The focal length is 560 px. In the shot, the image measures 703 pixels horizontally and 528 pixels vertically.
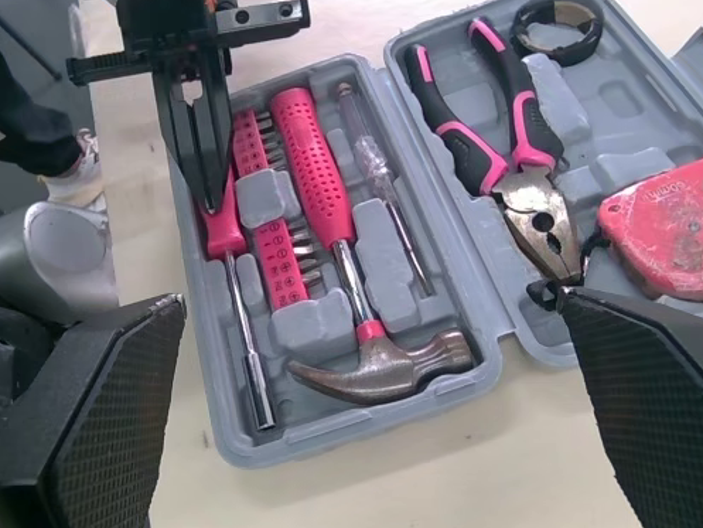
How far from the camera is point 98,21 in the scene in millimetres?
388

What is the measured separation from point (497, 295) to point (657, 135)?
111 millimetres

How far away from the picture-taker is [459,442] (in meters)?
0.220

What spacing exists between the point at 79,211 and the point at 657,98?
0.383 metres

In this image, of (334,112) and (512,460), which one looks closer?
(512,460)

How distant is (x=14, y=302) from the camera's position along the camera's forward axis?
377 millimetres

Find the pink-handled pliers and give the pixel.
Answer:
(508,132)

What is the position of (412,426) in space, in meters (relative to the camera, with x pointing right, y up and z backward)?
(0.024, -0.065, -0.224)

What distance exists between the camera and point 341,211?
258 millimetres

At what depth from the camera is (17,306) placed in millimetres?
379

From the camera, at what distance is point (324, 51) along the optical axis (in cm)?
33.4

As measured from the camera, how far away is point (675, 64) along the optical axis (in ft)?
0.866

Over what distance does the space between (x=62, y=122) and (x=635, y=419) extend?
3.951 feet

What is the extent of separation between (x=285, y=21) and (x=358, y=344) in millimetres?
144

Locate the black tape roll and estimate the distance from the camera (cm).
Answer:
(556, 31), 29.9 cm

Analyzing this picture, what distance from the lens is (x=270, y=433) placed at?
0.223 metres

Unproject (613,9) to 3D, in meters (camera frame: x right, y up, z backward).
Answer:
(0.133, 0.129, -0.286)

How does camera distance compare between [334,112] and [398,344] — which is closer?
[398,344]

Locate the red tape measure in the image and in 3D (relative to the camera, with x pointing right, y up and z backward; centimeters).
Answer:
(685, 222), at (13.3, 1.6, -22.8)

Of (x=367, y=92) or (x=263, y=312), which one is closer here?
(x=263, y=312)
